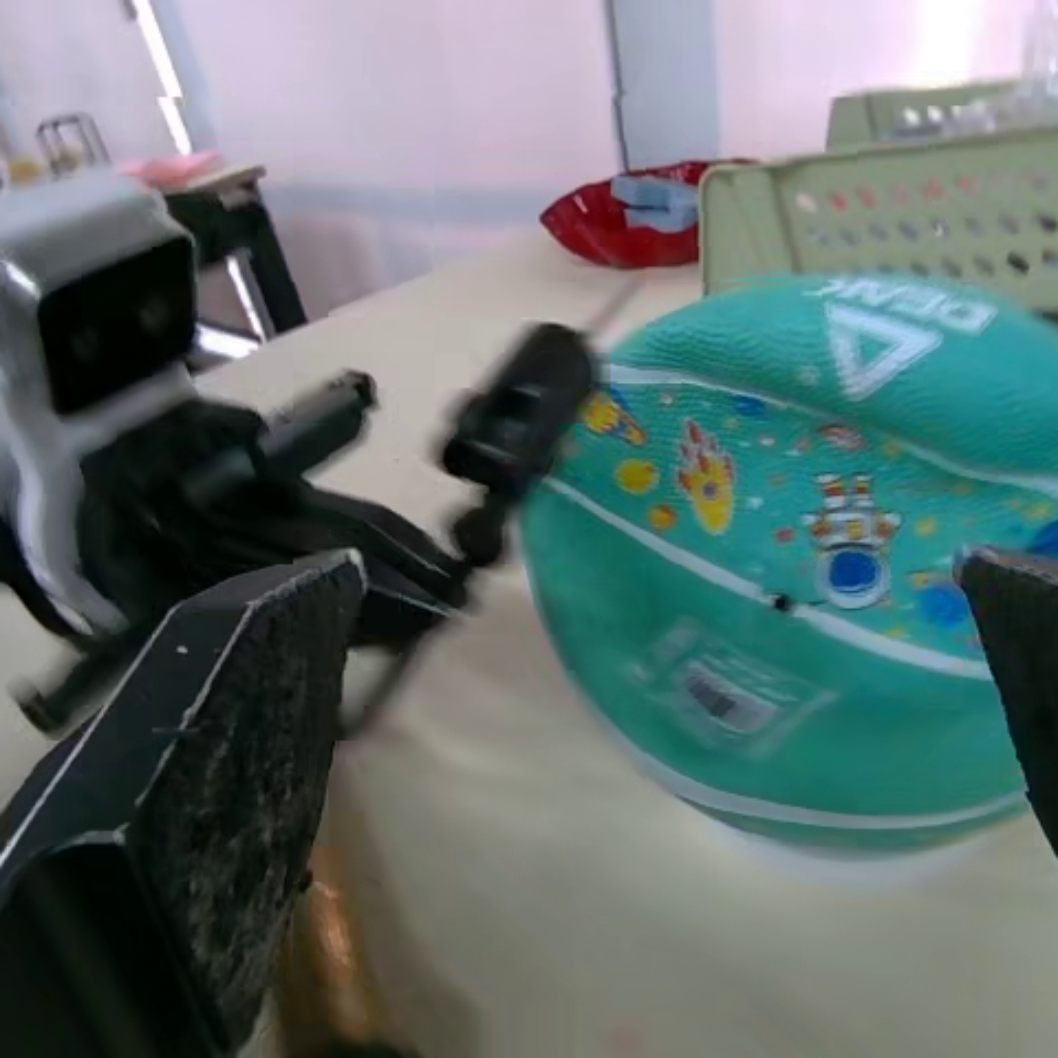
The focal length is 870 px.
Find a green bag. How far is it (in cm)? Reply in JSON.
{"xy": [787, 457], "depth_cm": 25.0}
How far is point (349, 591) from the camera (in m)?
0.098
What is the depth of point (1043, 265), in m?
0.468
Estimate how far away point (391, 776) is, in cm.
32.1
